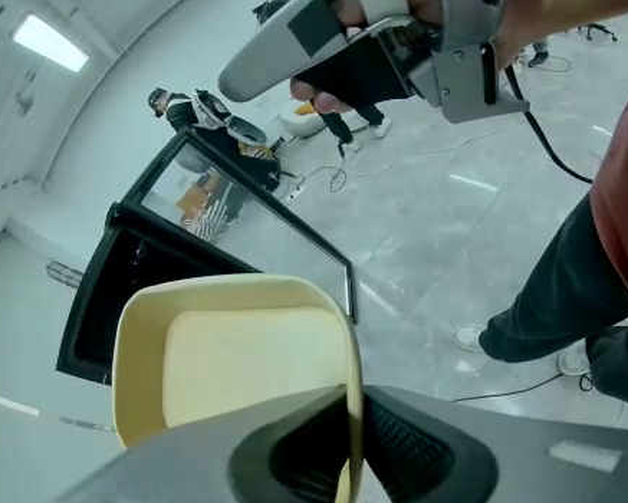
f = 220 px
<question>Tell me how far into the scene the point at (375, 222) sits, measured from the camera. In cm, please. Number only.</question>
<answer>132.1</answer>
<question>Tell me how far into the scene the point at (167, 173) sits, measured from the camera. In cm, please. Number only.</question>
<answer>59.4</answer>
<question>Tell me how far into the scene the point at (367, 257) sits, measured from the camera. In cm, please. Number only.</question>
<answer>122.9</answer>
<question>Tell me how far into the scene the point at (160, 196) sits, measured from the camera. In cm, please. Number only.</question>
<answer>55.4</answer>
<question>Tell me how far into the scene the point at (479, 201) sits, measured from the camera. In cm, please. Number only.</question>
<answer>92.1</answer>
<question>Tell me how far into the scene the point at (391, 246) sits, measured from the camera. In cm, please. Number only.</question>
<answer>115.5</answer>
